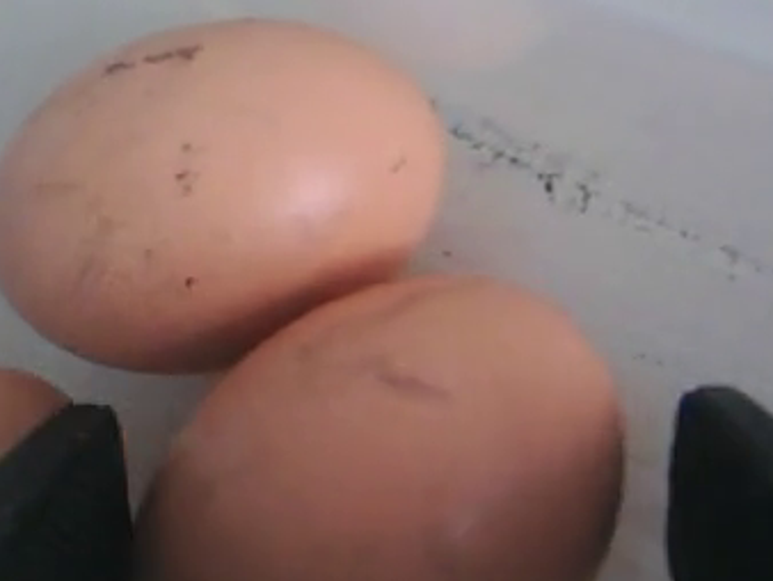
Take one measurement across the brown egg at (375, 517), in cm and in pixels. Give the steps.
Actual size ≈ 4.5 cm
Opposite edges: (149, 497), (609, 538)
Apparent size = √((609 - 149)² + (538 - 497)²) = 462 px
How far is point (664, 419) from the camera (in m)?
0.140
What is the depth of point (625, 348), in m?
0.144
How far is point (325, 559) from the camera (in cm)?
9.7
